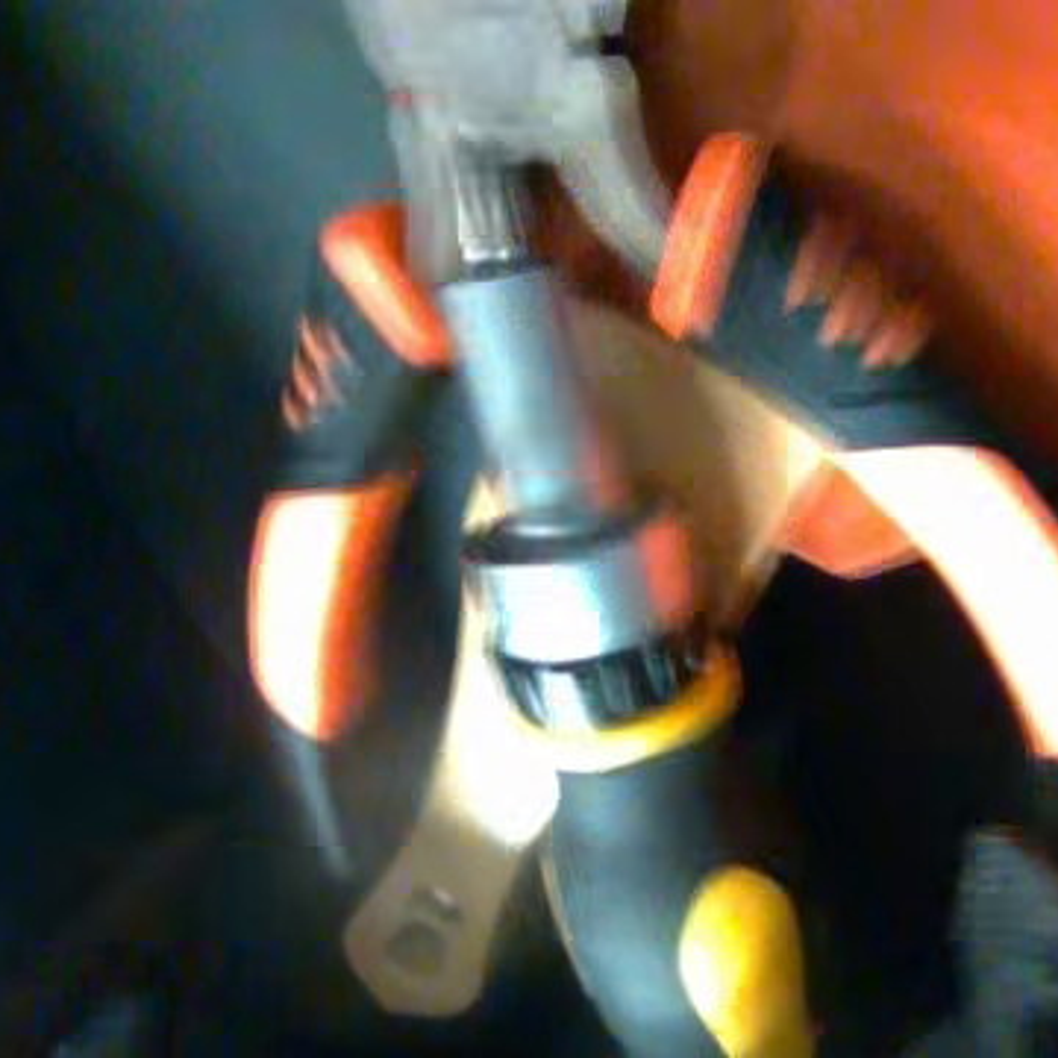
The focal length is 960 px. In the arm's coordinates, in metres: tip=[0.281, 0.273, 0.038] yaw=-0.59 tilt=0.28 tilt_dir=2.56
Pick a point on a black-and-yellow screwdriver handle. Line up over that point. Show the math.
Black-and-yellow screwdriver handle: pixel (645, 853)
Going straight down, the gripper lands at: (609, 825)
Gap right in the picture: about 0.004 m
Gap up in the picture: about -0.003 m
Picture right, in the arm's axes = (cos(yaw), sin(yaw)) = (cos(-0.59), sin(-0.59)) = (0.831, -0.556)
Picture up, in the arm's axes = (-sin(yaw), cos(yaw)) = (0.556, 0.831)
Move = gap right * picture right + gap up * picture up = 0.004 * (0.831, -0.556) + (-0.003) * (0.556, 0.831) = (0.002, -0.005) m
New position = tip + move = (0.281, 0.273) + (0.002, -0.005) = (0.283, 0.268) m
Distance to move = sqrt(0.002^2 + (-0.005)^2) = 0.005 m
Lined up already (within 0.02 m)? 0.005 < 0.02, so yes
